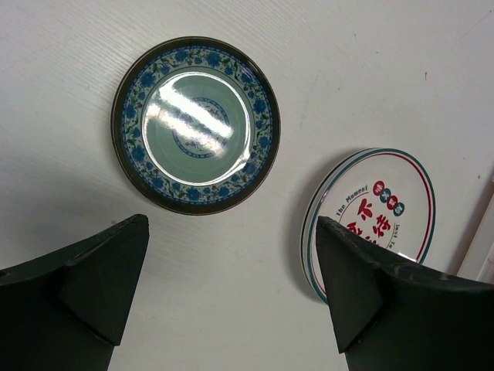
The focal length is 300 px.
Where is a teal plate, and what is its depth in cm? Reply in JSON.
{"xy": [196, 115], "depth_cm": 26.9}
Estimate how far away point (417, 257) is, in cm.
39.3
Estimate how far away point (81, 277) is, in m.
0.090
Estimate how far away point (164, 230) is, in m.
0.286
